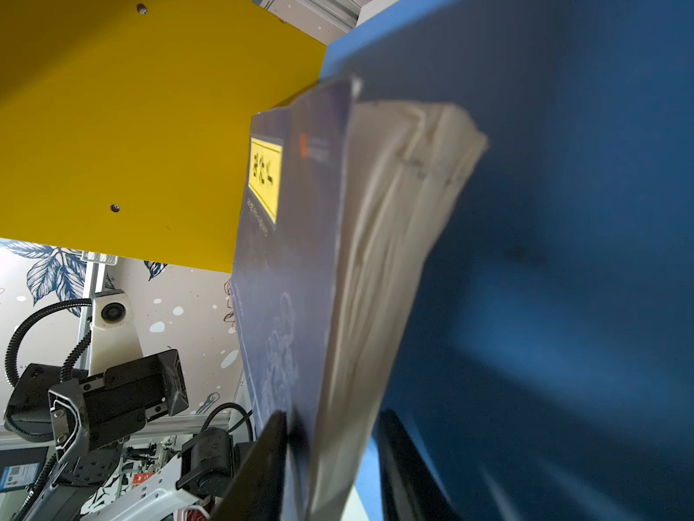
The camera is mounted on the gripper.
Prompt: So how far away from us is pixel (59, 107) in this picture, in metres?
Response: ~0.181 metres

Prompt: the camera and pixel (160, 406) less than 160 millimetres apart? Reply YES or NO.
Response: NO

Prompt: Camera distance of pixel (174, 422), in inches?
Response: ~31.2 inches

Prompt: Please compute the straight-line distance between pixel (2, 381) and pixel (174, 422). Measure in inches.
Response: ~14.6 inches

